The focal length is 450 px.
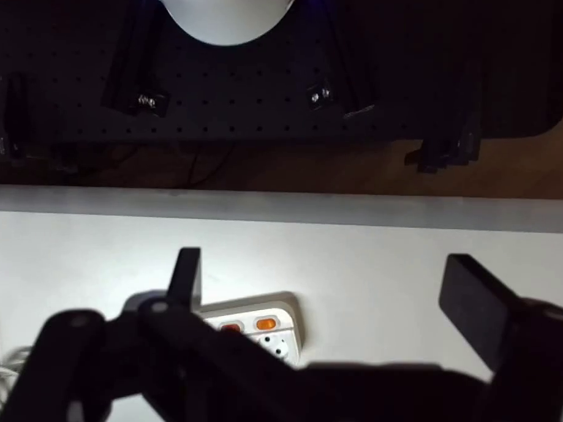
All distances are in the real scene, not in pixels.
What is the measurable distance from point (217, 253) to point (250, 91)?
19.4 cm

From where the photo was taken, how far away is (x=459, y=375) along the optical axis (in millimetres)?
100

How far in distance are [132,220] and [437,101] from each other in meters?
0.362

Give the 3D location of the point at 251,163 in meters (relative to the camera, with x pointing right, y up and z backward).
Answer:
(-0.039, 0.061, -0.571)

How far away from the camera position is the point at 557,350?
0.100 m

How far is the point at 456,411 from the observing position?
8.7 cm

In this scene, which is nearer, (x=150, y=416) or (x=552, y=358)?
(x=552, y=358)

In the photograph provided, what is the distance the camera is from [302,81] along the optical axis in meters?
0.453

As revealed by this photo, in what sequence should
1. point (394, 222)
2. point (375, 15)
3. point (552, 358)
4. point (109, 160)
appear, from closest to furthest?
point (552, 358)
point (375, 15)
point (394, 222)
point (109, 160)

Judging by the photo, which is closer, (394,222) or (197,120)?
(197,120)

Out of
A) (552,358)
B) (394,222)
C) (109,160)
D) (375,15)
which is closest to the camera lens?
(552,358)

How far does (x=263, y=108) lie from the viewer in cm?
45.9

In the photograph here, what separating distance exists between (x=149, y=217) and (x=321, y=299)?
0.747ft

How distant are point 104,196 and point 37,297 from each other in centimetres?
16.2

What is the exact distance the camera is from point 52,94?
0.487m

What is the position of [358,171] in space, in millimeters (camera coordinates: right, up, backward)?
(92, 48, -557)

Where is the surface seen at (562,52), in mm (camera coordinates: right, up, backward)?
(253, 144, -436)

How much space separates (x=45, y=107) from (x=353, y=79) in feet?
1.113

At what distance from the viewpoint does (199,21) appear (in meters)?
0.412

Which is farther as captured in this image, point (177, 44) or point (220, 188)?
point (220, 188)

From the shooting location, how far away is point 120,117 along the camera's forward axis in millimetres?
476

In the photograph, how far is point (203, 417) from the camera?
3.85 inches

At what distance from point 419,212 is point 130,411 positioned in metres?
0.434
